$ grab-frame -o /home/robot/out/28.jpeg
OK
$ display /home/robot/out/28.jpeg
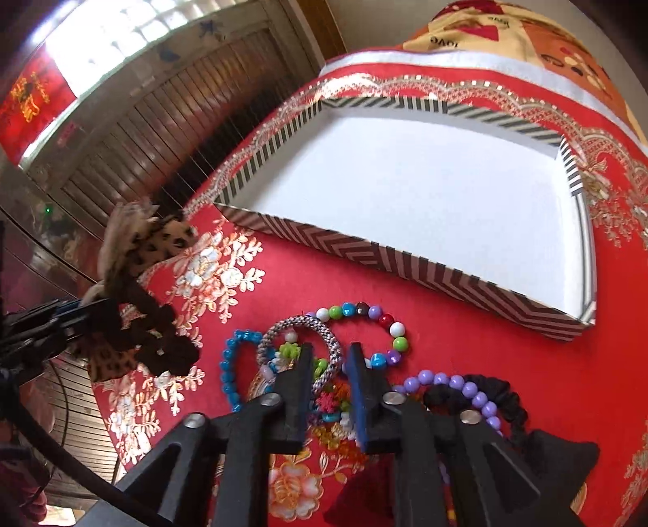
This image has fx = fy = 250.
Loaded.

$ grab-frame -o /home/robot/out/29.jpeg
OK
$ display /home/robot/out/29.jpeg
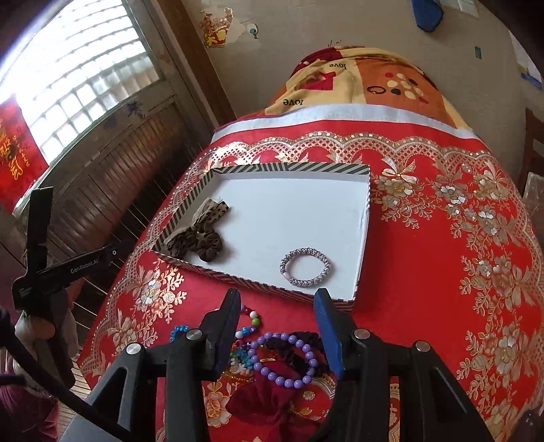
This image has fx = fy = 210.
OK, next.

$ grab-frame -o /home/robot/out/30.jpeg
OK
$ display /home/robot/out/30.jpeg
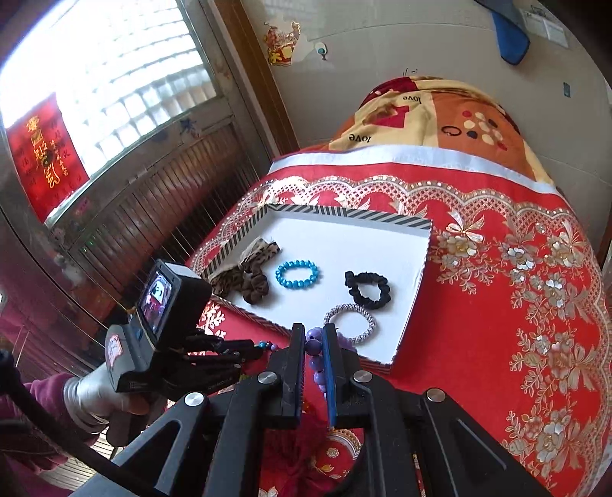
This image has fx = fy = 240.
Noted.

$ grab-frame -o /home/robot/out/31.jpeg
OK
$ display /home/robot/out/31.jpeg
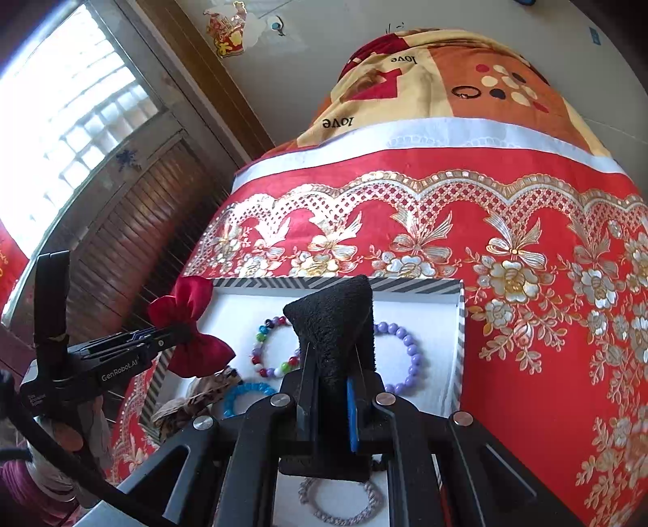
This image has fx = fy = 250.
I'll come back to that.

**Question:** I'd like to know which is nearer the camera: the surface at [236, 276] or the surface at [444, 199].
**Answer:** the surface at [444, 199]

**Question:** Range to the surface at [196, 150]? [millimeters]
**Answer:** roughly 539 mm

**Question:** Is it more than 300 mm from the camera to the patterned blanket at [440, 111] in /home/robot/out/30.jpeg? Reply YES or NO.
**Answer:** YES

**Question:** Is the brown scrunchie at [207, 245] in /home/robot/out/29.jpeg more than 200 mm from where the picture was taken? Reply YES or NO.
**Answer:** YES

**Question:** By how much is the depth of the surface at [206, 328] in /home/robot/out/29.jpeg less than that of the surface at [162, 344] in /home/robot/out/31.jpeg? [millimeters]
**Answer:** 92 mm

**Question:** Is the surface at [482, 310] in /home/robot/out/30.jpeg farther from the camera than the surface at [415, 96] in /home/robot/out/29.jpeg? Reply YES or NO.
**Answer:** NO

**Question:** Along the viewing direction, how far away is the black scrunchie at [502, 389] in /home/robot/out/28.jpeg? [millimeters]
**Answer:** roughly 105 mm

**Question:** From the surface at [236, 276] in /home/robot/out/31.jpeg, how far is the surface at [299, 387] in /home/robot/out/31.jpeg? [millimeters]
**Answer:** roughly 298 mm

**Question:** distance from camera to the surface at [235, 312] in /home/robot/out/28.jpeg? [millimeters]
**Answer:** roughly 204 mm

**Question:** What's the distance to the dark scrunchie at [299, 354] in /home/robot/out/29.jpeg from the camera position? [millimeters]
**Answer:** roughly 194 mm

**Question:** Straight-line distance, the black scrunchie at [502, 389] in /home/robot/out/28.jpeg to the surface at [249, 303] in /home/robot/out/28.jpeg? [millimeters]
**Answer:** roughly 196 mm

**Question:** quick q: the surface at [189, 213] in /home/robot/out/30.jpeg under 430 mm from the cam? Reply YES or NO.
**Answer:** NO

